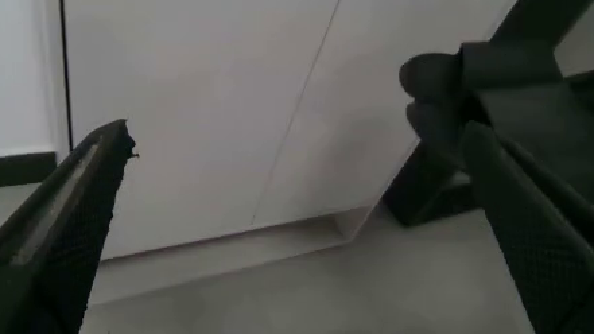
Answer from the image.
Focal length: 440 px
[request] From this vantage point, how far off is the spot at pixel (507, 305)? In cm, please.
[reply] I'd say 84.1 cm.
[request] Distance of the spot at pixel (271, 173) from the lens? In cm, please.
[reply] Maybe 53.5 cm.
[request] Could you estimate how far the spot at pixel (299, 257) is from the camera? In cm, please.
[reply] Somewhere near 75.0 cm.
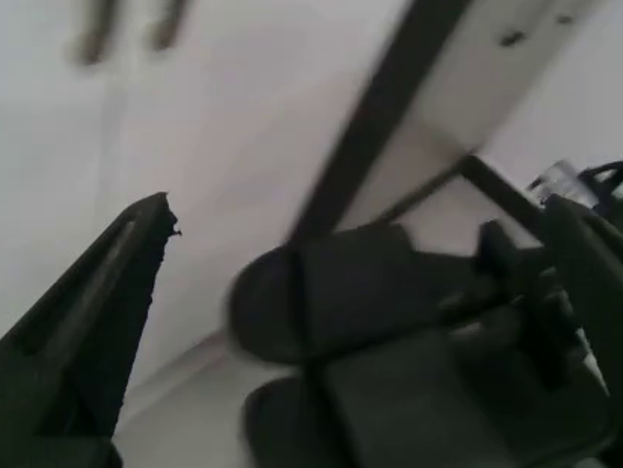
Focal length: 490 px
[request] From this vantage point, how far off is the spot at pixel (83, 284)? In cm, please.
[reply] I'd say 9.2 cm.
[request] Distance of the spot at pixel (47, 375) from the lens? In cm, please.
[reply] Maybe 7.4 cm.
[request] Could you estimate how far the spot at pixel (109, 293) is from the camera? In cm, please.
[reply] Somewhere near 9.0 cm.
